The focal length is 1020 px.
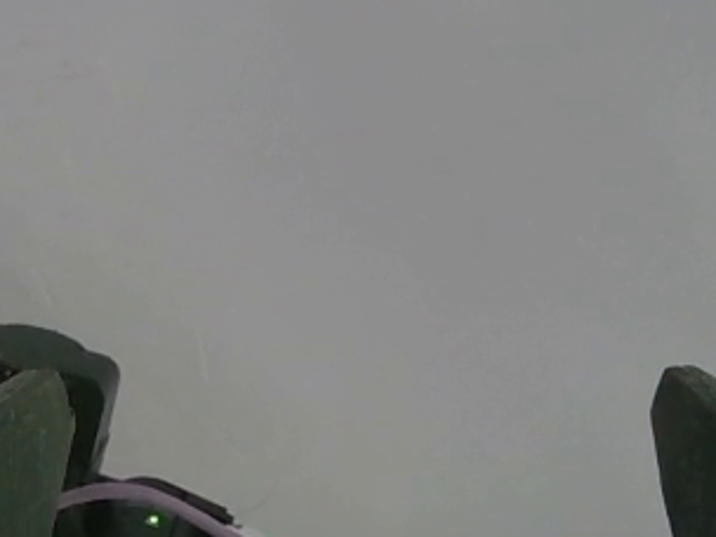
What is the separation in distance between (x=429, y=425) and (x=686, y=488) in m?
0.74

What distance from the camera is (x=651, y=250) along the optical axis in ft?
2.74

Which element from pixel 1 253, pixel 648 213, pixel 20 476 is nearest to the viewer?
pixel 20 476

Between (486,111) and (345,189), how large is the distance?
5.29 inches

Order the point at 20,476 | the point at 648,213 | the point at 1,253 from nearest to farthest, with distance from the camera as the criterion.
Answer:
the point at 20,476, the point at 648,213, the point at 1,253

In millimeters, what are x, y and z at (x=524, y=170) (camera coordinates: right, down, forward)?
(138, -81, 842)

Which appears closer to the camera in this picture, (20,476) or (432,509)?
(20,476)

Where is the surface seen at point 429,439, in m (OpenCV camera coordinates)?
(0.061, 0.144, 0.863)

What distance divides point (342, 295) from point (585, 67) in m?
0.28

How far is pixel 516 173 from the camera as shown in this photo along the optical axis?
84.2 cm

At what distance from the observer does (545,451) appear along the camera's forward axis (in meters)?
0.85

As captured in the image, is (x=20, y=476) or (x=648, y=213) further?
(x=648, y=213)

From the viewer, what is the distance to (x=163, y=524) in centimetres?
48.2

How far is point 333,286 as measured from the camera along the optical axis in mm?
864

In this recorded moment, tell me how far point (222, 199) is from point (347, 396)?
199 millimetres

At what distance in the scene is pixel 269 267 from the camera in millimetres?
869

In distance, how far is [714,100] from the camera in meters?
0.82

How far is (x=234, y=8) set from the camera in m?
0.86

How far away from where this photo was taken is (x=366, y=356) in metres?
0.86

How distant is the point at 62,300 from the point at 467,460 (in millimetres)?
375

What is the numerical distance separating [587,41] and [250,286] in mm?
347

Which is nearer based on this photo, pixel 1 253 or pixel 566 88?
pixel 566 88

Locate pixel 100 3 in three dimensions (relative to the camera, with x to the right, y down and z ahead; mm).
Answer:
(-221, -228, 872)
